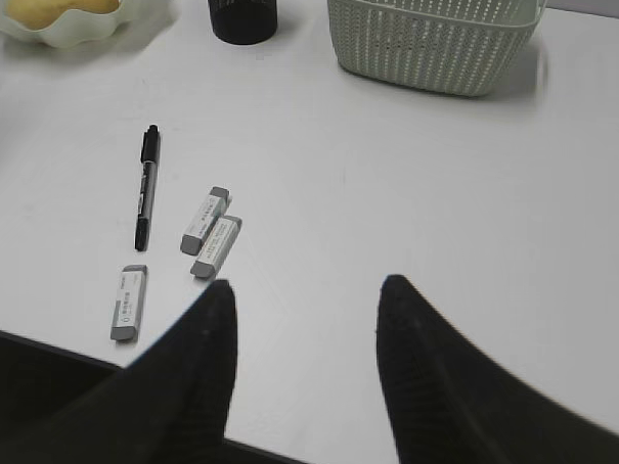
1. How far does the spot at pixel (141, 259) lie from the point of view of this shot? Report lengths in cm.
The depth is 37.9cm.
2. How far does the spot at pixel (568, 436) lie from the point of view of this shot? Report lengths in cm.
The depth is 6.3cm.
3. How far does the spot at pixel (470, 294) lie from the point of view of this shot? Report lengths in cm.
The depth is 35.8cm.
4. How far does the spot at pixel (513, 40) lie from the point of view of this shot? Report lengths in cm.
The depth is 41.8cm.
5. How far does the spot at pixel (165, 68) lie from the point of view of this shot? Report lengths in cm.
The depth is 51.3cm.
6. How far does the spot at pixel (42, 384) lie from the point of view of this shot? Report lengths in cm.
The depth is 32.4cm.
